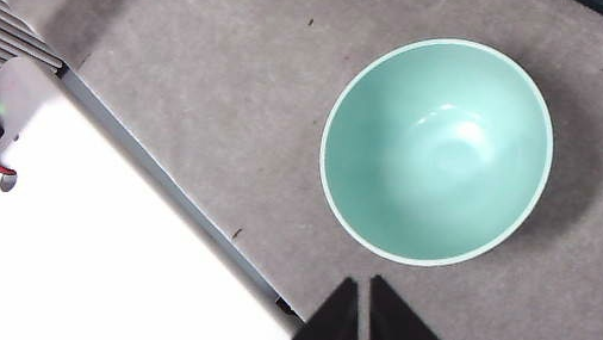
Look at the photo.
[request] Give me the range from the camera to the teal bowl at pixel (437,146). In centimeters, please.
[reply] 32.5 centimetres
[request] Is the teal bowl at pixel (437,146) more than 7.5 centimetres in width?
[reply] Yes
